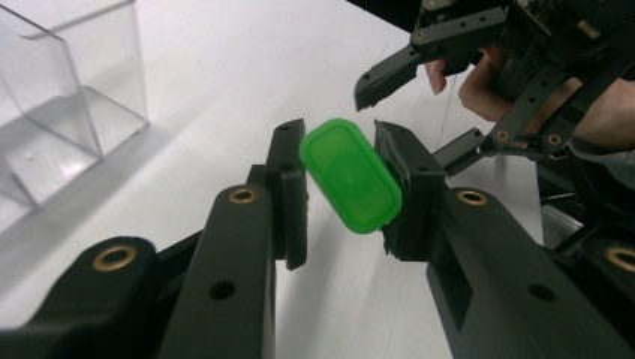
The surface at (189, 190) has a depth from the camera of 200 mm.
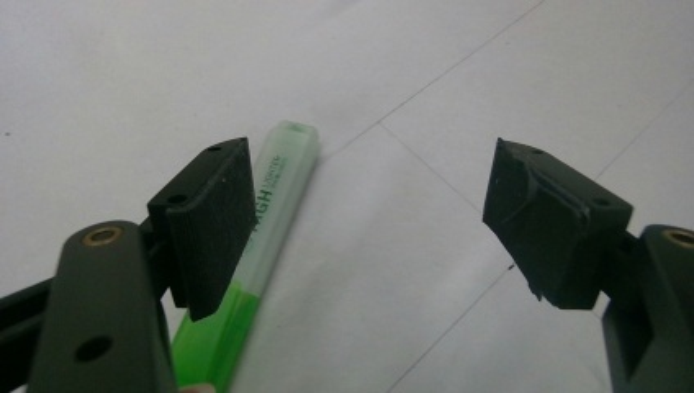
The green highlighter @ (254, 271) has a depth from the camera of 144 mm.
